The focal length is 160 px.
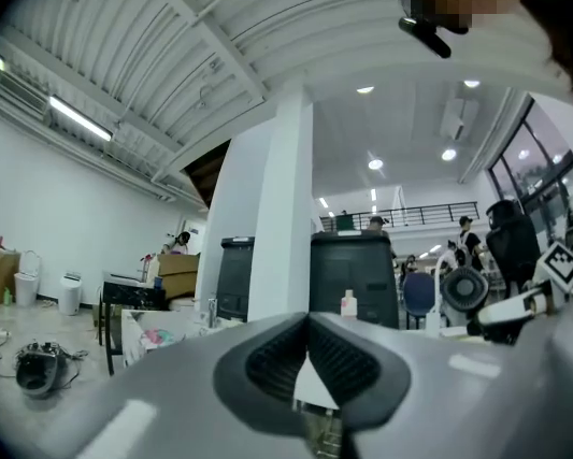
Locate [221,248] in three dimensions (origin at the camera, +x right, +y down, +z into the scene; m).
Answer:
(-0.626, 0.185, 1.525)

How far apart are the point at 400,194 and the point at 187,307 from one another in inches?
296.91

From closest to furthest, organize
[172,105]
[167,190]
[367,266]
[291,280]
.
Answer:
[291,280] < [367,266] < [172,105] < [167,190]

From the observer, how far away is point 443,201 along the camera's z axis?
194.24 inches

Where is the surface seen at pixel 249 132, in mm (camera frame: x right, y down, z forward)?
(-498, -1275, 1958)

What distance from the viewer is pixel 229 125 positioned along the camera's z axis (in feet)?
5.675

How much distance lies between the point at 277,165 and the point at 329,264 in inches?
26.74

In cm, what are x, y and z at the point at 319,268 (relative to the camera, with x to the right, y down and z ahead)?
(20.3, 23.9, 96.4)

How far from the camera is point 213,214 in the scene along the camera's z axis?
60.23 inches

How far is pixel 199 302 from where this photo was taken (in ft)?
4.218

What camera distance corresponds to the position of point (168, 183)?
121.34 inches

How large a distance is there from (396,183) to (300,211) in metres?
6.972

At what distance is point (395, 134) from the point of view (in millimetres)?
4049

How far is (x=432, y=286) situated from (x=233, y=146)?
2929 mm

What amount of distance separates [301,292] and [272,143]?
96.0 centimetres

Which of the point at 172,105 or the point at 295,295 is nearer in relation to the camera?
the point at 295,295

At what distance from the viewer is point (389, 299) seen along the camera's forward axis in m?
0.769

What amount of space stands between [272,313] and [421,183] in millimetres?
8108

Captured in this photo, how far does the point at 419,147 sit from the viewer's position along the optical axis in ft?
13.973

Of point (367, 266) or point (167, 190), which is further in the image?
point (167, 190)

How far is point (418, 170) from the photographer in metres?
5.019

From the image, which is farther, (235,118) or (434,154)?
(434,154)

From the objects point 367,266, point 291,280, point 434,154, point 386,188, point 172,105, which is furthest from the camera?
point 386,188
